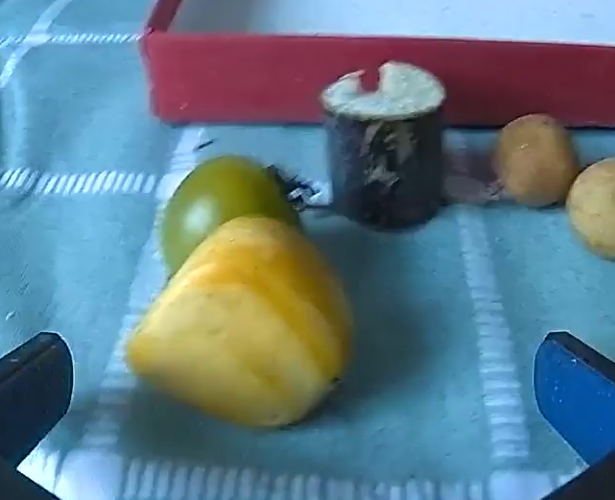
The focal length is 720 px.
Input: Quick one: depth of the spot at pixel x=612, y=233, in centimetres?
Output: 18.4 centimeters
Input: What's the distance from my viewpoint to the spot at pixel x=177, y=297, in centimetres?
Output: 14.5 centimeters
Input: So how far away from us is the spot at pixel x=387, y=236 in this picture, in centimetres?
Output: 20.2 centimeters
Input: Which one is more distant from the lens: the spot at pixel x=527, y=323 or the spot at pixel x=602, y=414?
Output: The spot at pixel x=527, y=323
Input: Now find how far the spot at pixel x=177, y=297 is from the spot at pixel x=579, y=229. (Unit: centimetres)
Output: 11.3 centimeters
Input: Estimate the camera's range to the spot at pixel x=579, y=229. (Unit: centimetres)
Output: 19.1 centimeters
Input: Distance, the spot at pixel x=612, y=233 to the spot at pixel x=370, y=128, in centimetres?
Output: 7.2 centimeters
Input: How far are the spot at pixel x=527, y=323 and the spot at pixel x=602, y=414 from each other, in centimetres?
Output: 6.9 centimeters
